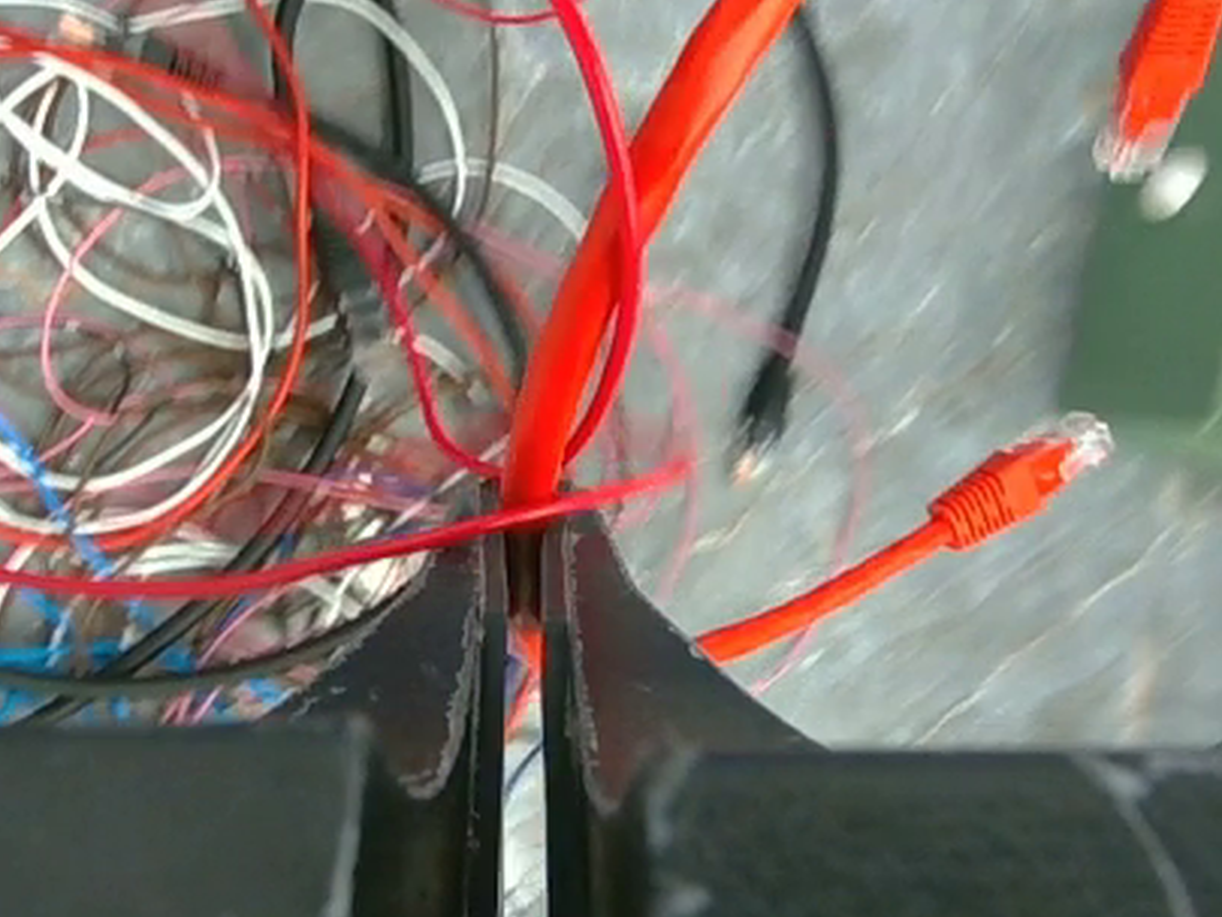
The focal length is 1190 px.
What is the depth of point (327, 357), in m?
0.333
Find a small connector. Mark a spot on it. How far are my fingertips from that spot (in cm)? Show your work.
Where the fingertips would meet: pixel (532, 517), depth ≈ 14.9 cm
Small connector: pixel (1169, 55), depth ≈ 21.7 cm
Ahead = object depth − fingertip depth = 21.7 − 14.9 = 6.8 cm
Right of the fingertips ≈ 11.7 cm
Down from the fingertips ≈ -7.7 cm
Distance = √(ahead² + right² + down²) = √(6.8² + 11.7² + (-7.7)²) = 15.6 cm
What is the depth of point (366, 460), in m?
0.337
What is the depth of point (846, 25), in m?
0.416
